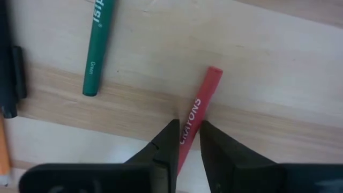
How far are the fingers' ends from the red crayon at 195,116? 0.4 in.
